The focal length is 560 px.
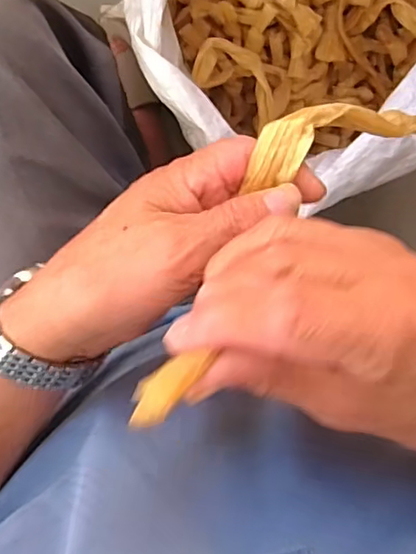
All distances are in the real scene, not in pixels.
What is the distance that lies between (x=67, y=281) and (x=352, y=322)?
0.428 feet

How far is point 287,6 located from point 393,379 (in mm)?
419

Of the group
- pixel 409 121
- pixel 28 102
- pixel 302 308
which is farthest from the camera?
pixel 28 102

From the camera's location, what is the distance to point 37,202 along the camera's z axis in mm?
398

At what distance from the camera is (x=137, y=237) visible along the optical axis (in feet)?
0.807

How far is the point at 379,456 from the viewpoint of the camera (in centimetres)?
28.8

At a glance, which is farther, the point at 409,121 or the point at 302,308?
the point at 409,121

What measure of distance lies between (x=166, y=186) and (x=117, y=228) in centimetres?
2.9

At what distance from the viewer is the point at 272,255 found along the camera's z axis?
20.6cm

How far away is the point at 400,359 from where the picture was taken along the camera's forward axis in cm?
19.1

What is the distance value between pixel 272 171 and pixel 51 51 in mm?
222

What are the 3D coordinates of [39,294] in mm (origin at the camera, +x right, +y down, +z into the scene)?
(-77, 6, 263)

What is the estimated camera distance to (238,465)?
265 millimetres

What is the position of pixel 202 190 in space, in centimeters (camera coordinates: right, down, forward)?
(-0.3, -4.1, 26.0)

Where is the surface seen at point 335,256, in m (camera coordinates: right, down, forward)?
(0.046, -0.009, 0.203)

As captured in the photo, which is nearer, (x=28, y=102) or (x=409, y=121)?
(x=409, y=121)

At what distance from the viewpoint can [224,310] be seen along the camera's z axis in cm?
19.5

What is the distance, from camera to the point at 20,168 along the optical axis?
387 millimetres

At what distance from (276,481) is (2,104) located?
0.288 m

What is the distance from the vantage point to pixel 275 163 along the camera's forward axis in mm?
264

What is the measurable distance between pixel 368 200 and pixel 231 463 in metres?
0.657

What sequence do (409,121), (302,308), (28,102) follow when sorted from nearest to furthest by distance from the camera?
(302,308) → (409,121) → (28,102)
